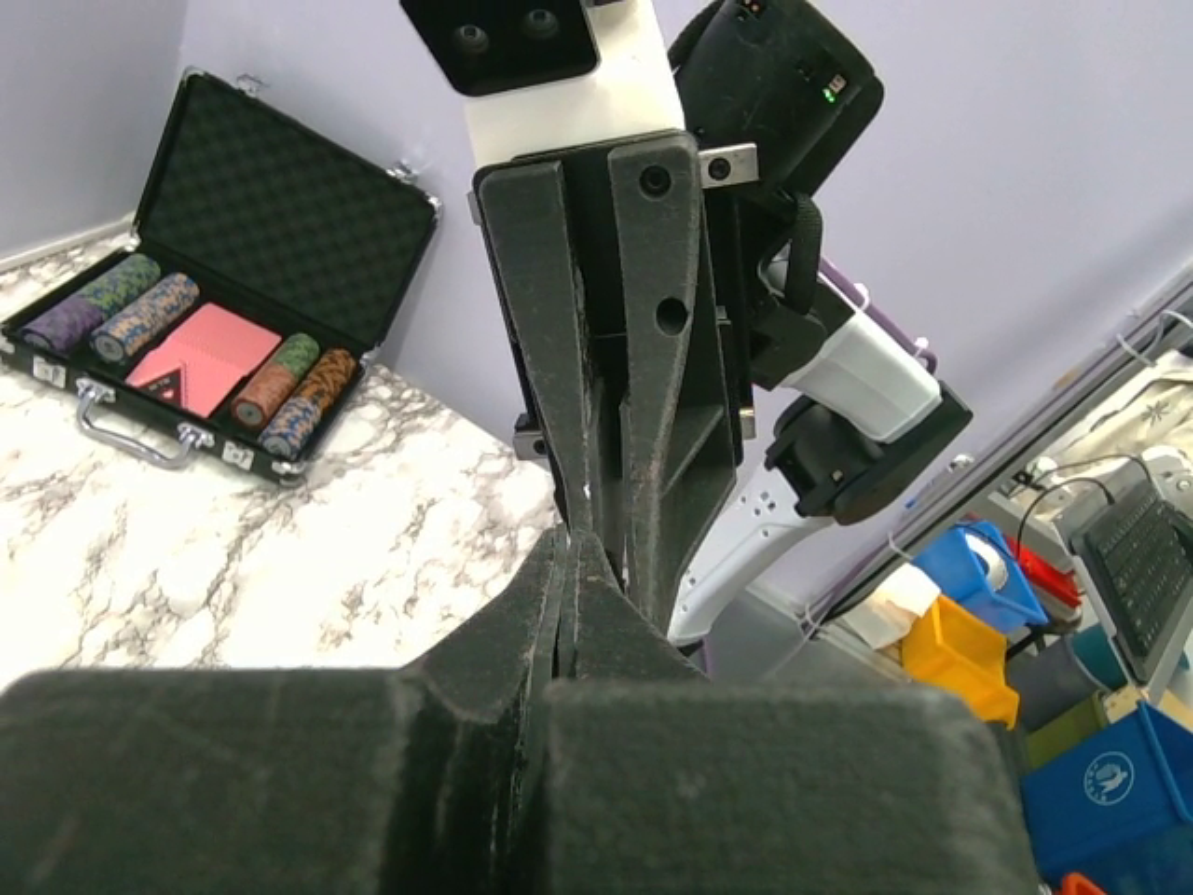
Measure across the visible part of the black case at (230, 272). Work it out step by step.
Real size ≈ 39.6 cm
Opposite edges: (123, 446), (317, 134)
Size in the image = √((317 − 123)² + (446 − 134)²) = 367 px
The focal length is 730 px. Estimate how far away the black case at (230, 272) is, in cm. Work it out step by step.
Depth = focal length × real size ÷ size in the image = 730 × 39.6 ÷ 367 = 78.8 cm
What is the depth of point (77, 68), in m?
0.731
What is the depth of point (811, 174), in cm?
28.8
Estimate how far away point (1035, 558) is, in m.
1.416
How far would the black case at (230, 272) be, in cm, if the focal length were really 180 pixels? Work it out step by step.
Depth = focal length × real size ÷ size in the image = 180 × 39.6 ÷ 367 = 19.4 cm
